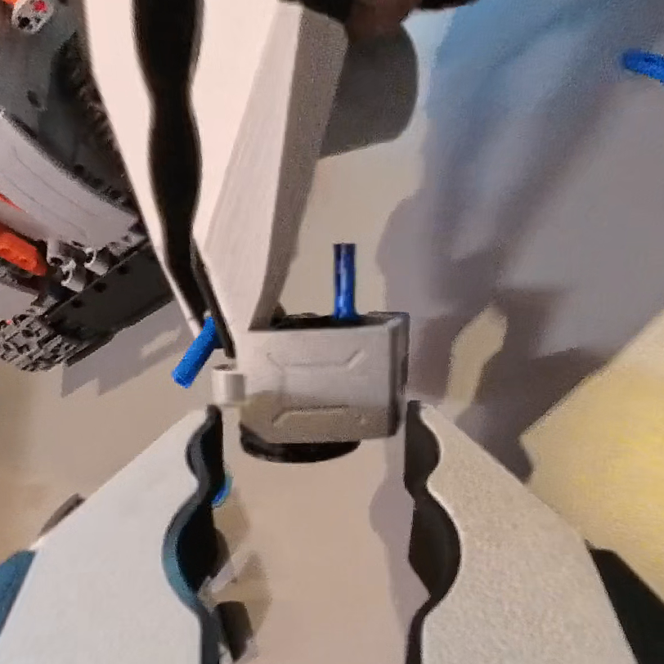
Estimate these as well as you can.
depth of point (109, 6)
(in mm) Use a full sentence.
The distance between the lens and point (109, 6) is 151 mm.

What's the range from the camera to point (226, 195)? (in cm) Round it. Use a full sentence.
From the viewpoint of this photo, point (226, 195) is 13 cm away.

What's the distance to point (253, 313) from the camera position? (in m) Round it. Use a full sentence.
The distance from the camera to point (253, 313) is 0.14 m.

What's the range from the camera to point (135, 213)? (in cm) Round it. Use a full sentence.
The z-distance from the camera to point (135, 213) is 25 cm.

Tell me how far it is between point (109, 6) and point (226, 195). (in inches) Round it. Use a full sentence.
A string stretched from point (109, 6) to point (226, 195) would measure 2 in.

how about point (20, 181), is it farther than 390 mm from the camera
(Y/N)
N.

